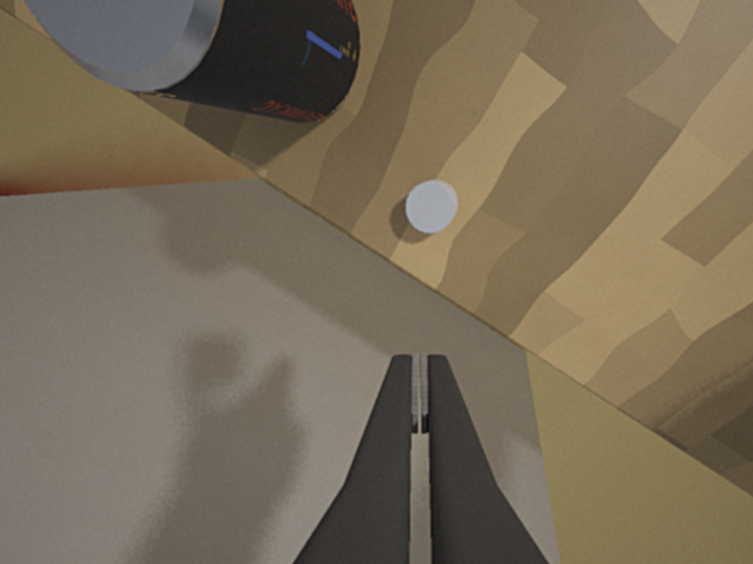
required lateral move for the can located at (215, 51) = Left
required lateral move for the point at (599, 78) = Right
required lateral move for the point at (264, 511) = Left
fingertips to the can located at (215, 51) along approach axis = 2.1 inches
